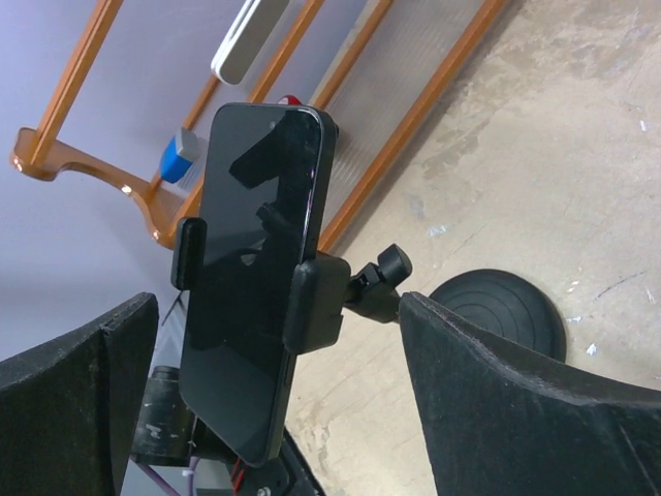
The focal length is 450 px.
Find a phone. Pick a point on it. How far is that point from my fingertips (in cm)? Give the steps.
Where the fingertips would meet: pixel (278, 301), depth ~ 15.0 cm
Phone: pixel (273, 140), depth ~ 17.2 cm
Ahead = object depth - fingertip depth = 17.2 - 15.0 = 2.2 cm
Right of the fingertips ~ -0.2 cm
Down from the fingertips ~ -5.9 cm
Straight-line distance = sqrt(ahead**2 + right**2 + down**2) = sqrt(2.2**2 + (-0.2)**2 + (-5.9)**2) = 6.3 cm
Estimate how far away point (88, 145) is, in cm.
56.8
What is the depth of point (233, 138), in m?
0.19
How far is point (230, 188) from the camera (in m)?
0.19
